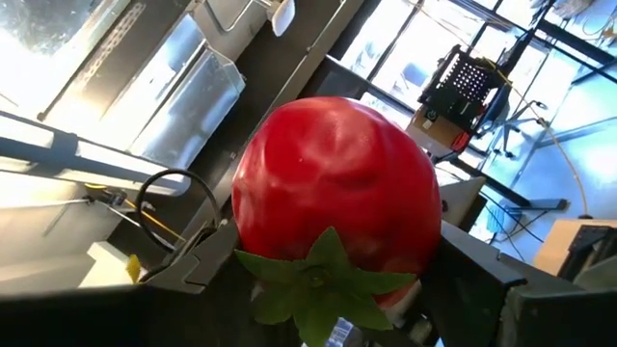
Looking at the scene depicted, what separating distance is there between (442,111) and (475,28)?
6.120 feet

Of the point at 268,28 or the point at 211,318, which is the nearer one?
the point at 211,318

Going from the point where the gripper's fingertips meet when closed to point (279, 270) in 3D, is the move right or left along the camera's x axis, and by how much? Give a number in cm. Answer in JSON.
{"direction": "left", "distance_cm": 1.9}

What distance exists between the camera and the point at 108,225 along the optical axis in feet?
10.68

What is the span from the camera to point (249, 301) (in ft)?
0.28

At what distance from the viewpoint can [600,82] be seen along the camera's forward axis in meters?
2.61

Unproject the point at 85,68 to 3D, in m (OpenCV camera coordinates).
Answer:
(-1.306, -0.595, 1.751)

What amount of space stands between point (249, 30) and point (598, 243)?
3.35m

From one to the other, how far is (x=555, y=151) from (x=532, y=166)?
0.765 ft

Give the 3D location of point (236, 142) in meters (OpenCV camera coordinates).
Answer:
(-0.835, -0.336, 3.335)

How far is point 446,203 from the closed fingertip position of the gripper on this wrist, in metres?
0.99

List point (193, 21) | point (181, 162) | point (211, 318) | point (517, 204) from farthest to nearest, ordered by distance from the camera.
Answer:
point (181, 162), point (517, 204), point (193, 21), point (211, 318)

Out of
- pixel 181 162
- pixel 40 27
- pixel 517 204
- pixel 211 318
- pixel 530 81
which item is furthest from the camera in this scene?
pixel 530 81

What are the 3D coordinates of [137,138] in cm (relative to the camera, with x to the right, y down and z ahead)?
(-130.2, -25.8, 227.1)

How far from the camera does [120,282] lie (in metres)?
3.10

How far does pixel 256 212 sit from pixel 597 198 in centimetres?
252.7

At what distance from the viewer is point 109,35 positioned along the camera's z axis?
1759 mm

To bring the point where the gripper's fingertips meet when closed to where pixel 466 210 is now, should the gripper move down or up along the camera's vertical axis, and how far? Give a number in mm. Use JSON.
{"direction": "down", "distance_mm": 87}

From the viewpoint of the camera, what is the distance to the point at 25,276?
2589mm

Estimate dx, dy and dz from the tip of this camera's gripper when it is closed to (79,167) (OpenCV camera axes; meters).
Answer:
(-1.211, -0.051, 1.463)

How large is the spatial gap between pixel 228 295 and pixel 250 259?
0.01m

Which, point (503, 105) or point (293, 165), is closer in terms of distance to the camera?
point (293, 165)

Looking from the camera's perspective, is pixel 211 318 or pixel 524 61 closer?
pixel 211 318

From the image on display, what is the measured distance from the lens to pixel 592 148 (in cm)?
220.1

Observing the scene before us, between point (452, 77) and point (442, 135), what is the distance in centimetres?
41.2

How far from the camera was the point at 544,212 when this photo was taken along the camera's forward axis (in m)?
2.26

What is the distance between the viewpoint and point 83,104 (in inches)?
73.17
